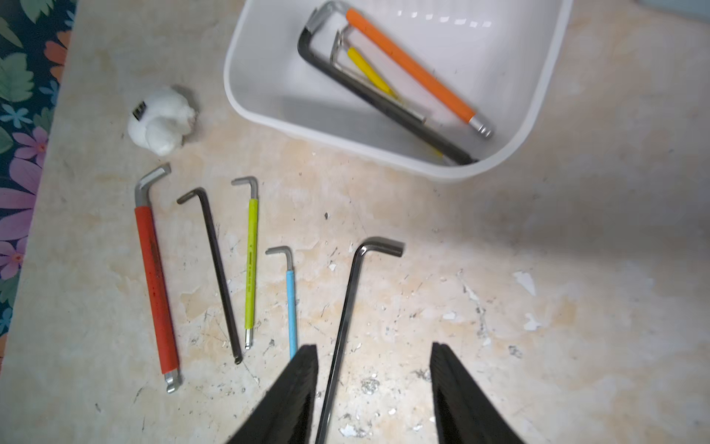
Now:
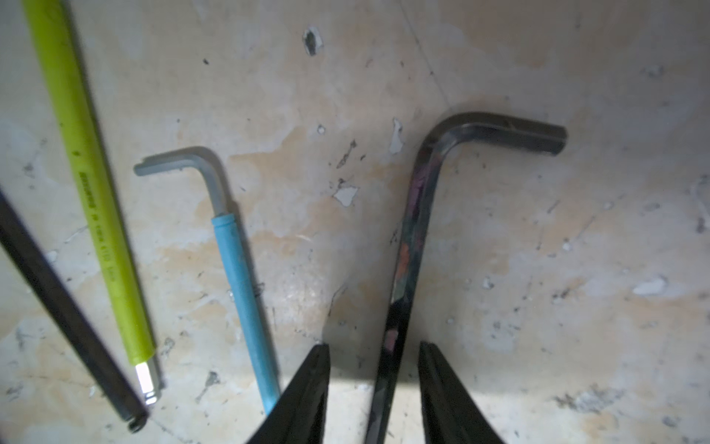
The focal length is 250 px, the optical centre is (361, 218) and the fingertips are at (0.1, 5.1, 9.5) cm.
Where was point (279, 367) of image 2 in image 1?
[298, 340]
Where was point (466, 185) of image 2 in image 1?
[374, 266]
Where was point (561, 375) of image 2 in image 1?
[416, 358]
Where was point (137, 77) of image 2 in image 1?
[273, 222]
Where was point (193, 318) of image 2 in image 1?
[270, 312]
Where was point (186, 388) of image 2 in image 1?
[260, 346]
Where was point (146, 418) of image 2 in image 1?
[241, 360]
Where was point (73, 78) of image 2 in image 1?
[255, 222]
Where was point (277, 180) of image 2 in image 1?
[310, 259]
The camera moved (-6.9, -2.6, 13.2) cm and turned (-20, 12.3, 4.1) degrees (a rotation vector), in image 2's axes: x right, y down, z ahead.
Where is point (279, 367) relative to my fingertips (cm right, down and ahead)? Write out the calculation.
Same point in image 1: (298, 340)
Lens distortion: small
Without the rotation = (298, 340) rotated by (20, -12.3, -4.1) degrees = (252, 255)
Parallax in y = 255 - 367 = -112 px
Pixels from centre = 255 - 218 = 37 px
Depth = (focal length * move down - pixels from centre * move ahead) / parallax = (250 * (-2.6) - 37 * 13.2) / (-112) = (-650 - 488.4) / (-112) = -1138.4 / (-112) = 10.2 cm
Right of the camera ~ -3.4 cm
Down from the camera ~ 5.7 cm
Offset = (right, down, depth) - fingertips = (-3.4, 5.7, 10.2) - (0.1, 5.1, 9.5) = (-3.5, 0.6, 0.7) cm
Between the fingers? maybe
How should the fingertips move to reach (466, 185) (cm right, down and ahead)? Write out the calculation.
Same point in image 1: (374, 266)
Lens distortion: small
Without the rotation = (374, 266) rotated by (20, -12.3, -4.1) degrees = (320, 178)
Parallax in x = 320 - 466 = -146 px
Pixels from centre = 320 - 361 = -41 px
Depth = (focal length * move right - pixels from centre * move ahead) / parallax = (250 * (-6.9) - (-41) * 13.2) / (-146) = (-1725 - (-541.2)) / (-146) = -1183.8 / (-146) = 8.1 cm
Right of the camera = (x - centre x) * depth / focal length = (466 - 361) * 8.1 / 250 = 3.4 cm
Down from the camera = (y - centre y) * depth / focal length = (185 - 218) * 8.1 / 250 = -1.1 cm
Offset = (right, down, depth) - fingertips = (3.4, -1.1, 8.1) - (0.1, 5.1, 9.5) = (3.3, -6.2, -1.4) cm
Between the fingers? no
